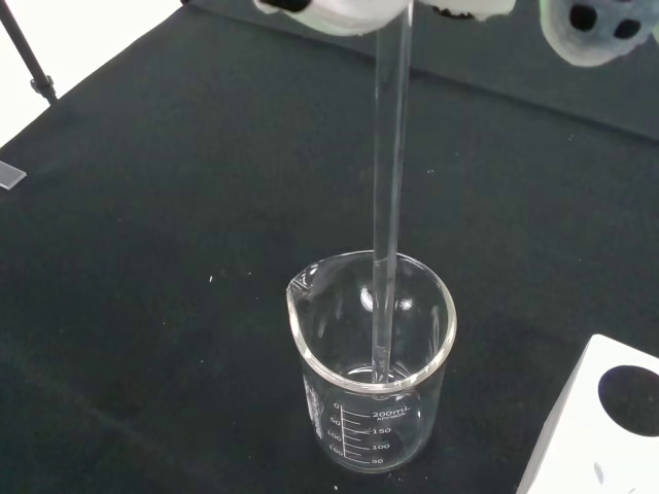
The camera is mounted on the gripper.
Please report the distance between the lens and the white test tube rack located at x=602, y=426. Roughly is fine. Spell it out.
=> twenty-three centimetres
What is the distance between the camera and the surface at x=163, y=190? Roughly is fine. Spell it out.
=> forty-five centimetres
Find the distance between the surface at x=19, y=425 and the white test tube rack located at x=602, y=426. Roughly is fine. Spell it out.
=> twenty-nine centimetres
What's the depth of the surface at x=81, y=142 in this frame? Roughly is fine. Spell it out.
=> forty-nine centimetres
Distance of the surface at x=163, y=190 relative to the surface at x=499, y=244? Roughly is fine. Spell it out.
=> twenty-three centimetres
